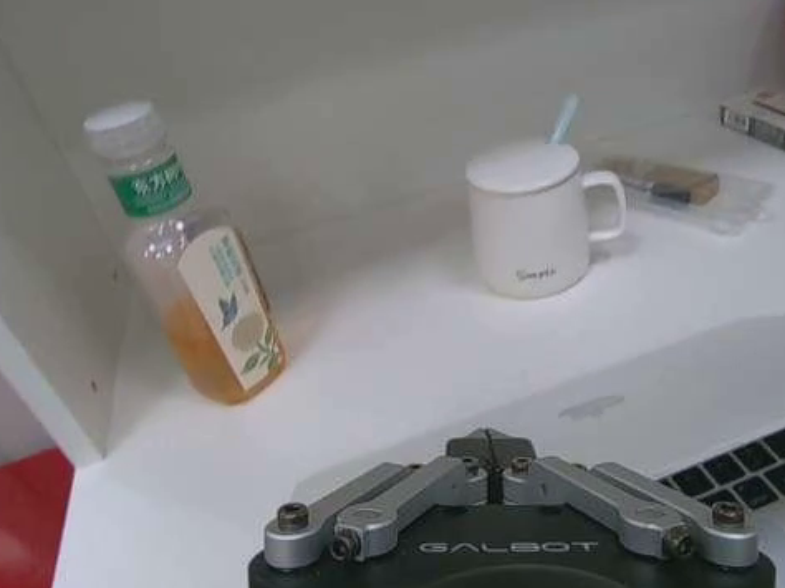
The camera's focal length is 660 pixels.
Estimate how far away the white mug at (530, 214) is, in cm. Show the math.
True span ≈ 10.9 cm
Endpoints: (473, 246), (610, 172)
Span in the image = sqrt((610 - 473)^2 + (246 - 172)^2) = 156 px
Distance from the camera = focal length * true span / span in the image = 660 * 10.9 / 156 = 46.1 cm
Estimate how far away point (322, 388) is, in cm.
43.0
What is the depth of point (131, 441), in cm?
41.6
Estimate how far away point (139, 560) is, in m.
0.342
